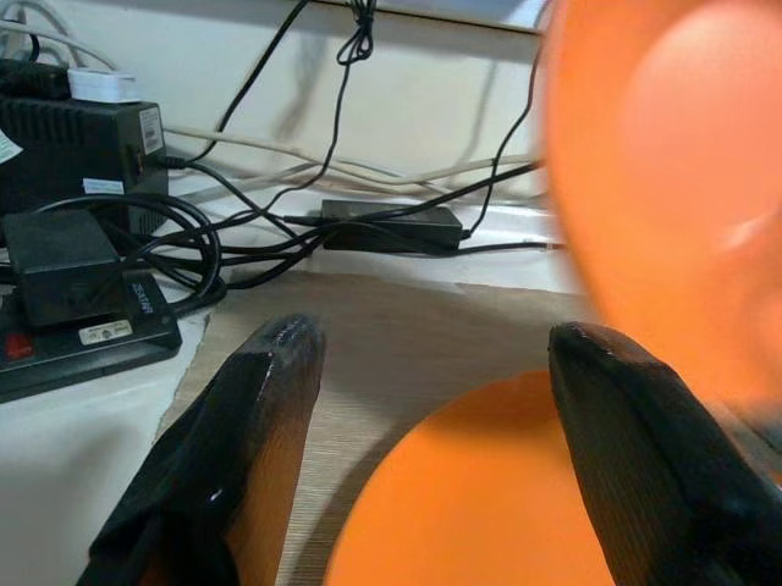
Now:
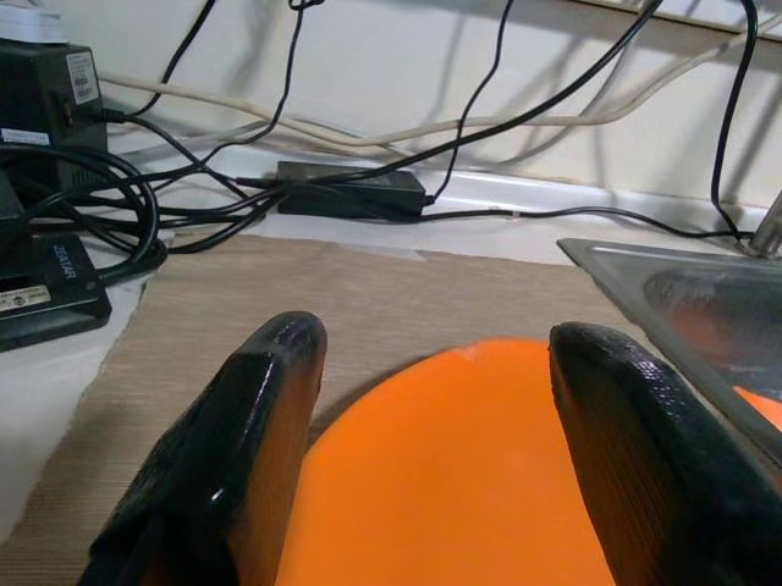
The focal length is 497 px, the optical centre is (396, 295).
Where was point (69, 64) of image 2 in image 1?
[141, 119]
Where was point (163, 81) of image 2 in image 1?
[219, 130]
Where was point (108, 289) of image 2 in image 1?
[178, 323]
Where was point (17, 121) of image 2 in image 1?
[97, 171]
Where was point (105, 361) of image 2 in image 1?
[178, 389]
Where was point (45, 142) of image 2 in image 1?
[120, 189]
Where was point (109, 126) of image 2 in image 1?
[170, 171]
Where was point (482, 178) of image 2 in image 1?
[515, 212]
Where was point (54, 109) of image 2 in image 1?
[128, 159]
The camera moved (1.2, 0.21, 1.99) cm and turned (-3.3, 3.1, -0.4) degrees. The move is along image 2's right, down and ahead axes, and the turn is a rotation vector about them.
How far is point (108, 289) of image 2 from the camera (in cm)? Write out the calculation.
Same point in image 1: (178, 323)
Lens distortion: small
With the camera's turn undone = (178, 323) rotated by (3.3, -3.1, 0.4) degrees = (145, 293)
Parallax in x = 145 - 108 = 37 px
Pixels from centre = 145 - 396 = -251 px
Depth = (focal length × move right - pixels from centre × move ahead) / parallax = (497 × 1.2 - (-251) × 1.99) / 37 = (596.4 - (-499.49)) / 37 = 1095.89 / 37 = 29.6 cm
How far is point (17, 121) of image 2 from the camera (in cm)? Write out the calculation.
Same point in image 1: (97, 171)
Lens distortion: small
With the camera's turn undone = (97, 171) rotated by (3.3, -3.1, 0.4) degrees = (55, 133)
Parallax in x = 55 - 17 = 38 px
Pixels from centre = 55 - 396 = -341 px
Depth = (focal length × move right - pixels from centre × move ahead) / parallax = (497 × 1.2 - (-341) × 1.99) / 38 = (596.4 - (-678.59)) / 38 = 1274.99 / 38 = 33.6 cm
